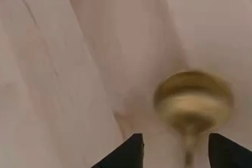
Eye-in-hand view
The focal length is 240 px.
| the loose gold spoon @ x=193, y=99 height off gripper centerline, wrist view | Up by 0.012 meters |
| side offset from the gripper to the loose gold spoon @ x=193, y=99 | Right by 0.009 meters |
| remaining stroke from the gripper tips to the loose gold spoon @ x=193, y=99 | 0.024 meters |
